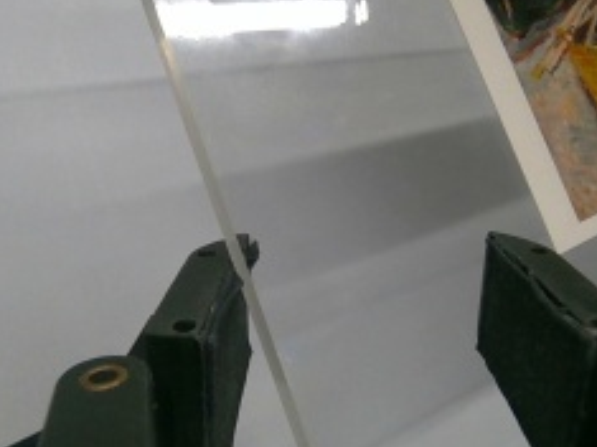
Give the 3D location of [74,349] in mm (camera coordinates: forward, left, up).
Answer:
(155, 63, -36)

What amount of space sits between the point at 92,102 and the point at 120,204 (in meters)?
0.05

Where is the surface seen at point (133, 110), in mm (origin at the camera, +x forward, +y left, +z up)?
(223, 66, 45)

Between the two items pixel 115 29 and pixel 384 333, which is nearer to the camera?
pixel 384 333

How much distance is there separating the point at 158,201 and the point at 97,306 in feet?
0.15

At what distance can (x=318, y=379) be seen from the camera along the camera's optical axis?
6.02 inches

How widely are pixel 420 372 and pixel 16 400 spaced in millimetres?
113

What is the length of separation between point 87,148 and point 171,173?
0.03m

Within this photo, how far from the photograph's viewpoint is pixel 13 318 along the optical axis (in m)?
0.15

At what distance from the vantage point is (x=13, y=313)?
0.16 m

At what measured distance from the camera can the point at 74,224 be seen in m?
0.18

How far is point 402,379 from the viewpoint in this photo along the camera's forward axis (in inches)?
6.40

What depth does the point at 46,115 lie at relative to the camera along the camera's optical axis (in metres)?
0.21

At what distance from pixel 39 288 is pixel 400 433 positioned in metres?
0.11

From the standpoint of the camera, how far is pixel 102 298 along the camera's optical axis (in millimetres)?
167

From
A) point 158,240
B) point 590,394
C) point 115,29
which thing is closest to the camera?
point 590,394

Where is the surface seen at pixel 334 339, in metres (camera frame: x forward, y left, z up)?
(0.163, -0.011, -0.035)

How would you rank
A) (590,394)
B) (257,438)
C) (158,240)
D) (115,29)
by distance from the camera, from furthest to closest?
(115,29) > (158,240) > (257,438) > (590,394)

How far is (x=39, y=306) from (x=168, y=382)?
0.11 metres

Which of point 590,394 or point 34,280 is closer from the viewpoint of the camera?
point 590,394

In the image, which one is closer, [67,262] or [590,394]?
[590,394]

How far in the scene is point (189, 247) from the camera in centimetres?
18.8

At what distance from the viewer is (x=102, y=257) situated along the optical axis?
0.578 ft
